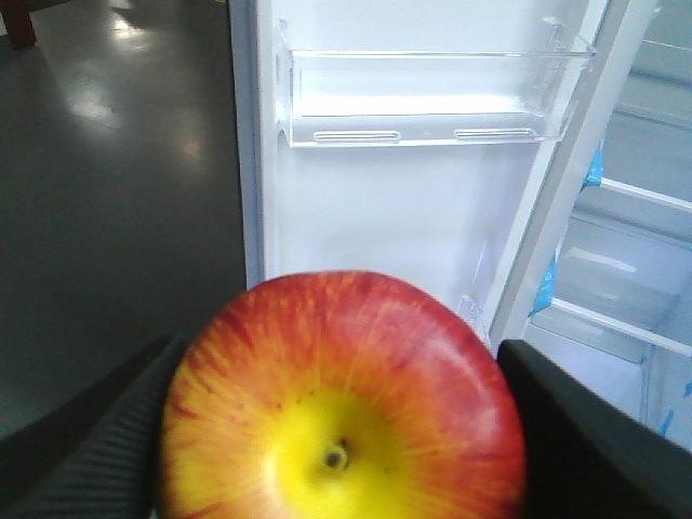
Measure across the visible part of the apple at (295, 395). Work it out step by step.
Physical span ≈ 5.9 cm
Edges: (169, 395), (510, 395)
Span in pixels = 510 - 169 = 341 px
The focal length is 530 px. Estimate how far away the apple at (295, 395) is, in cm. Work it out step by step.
Depth = focal length · physical span / span in pixels = 530 · 5.9 / 341 = 9.2 cm
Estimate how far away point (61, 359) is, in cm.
146.0
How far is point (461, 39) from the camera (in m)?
0.513
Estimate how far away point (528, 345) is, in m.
0.110
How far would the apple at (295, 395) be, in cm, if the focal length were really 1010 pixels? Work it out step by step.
Depth = focal length · physical span / span in pixels = 1010 · 5.9 / 341 = 17.5 cm
